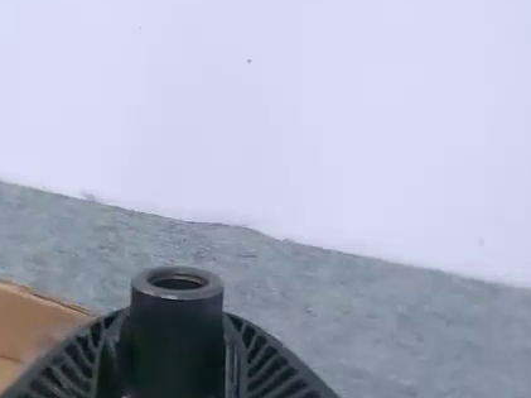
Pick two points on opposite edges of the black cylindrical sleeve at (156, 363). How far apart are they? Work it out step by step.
Real span ≈ 2.1 cm
Opposite edges: (119, 363), (225, 363)
Apparent span = 225 - 119 = 106 px
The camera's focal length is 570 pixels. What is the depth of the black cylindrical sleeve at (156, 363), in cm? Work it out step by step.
Depth = focal length × real span / apparent span = 570 × 2.1 / 106 = 11.3 cm
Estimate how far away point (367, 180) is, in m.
0.458
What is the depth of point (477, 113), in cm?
43.5
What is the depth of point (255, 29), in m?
0.393
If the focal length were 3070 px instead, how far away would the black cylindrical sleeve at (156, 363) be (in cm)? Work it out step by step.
Depth = focal length × real span / apparent span = 3070 × 2.1 / 106 = 60.8 cm
